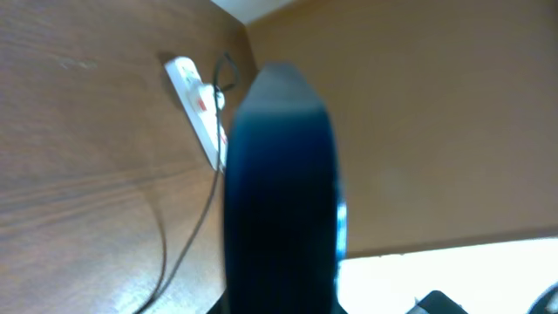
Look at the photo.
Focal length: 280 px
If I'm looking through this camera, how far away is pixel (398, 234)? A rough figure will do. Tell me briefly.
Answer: Roughly 85 cm from the viewpoint.
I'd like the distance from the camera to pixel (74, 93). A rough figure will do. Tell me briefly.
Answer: Its depth is about 32 cm.
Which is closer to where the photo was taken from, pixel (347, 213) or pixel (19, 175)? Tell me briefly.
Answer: That would be pixel (19, 175).
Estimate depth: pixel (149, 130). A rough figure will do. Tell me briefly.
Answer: It's roughly 41 cm from the lens.
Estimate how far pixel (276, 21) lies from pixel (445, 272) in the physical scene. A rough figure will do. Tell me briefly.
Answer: It's about 93 cm.
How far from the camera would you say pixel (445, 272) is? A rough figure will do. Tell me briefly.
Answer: Roughly 83 cm.
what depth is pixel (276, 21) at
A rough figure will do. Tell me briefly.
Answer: Looks like 91 cm.
